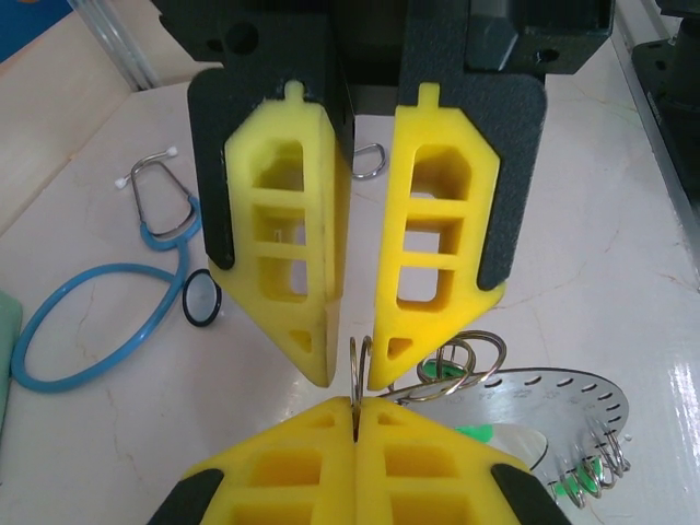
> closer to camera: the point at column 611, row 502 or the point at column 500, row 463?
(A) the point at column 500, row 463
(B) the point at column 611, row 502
A
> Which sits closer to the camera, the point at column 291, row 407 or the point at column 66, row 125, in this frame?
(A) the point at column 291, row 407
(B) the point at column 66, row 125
A
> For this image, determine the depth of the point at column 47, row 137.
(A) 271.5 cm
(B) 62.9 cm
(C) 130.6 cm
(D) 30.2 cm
B
